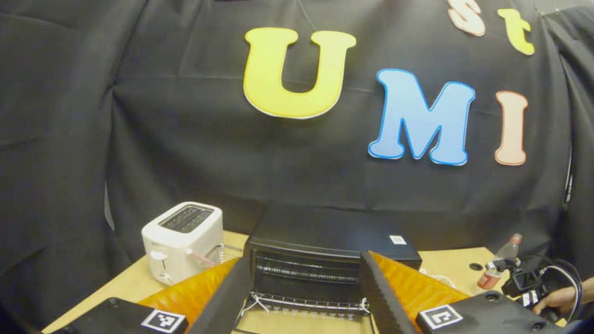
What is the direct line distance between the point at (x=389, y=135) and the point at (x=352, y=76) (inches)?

9

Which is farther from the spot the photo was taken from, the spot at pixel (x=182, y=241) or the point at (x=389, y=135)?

point at (x=389, y=135)

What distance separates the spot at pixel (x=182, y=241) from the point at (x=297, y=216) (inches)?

11

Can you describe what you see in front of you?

I see a light wooden table with a white appliance on the left and a black boxy appliance with an open front in the middle. Behind them hangs a black curtain decorated with colourful letters. On the right there is a small bottle, and a person's hand near some black equipment with cables.

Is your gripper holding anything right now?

No, I don't see anything held between my gripper's fingers.

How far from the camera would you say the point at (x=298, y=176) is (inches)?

29

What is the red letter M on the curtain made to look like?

The letter M is blue, not red.

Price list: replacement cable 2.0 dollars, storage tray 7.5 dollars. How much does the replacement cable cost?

2.0 dollars

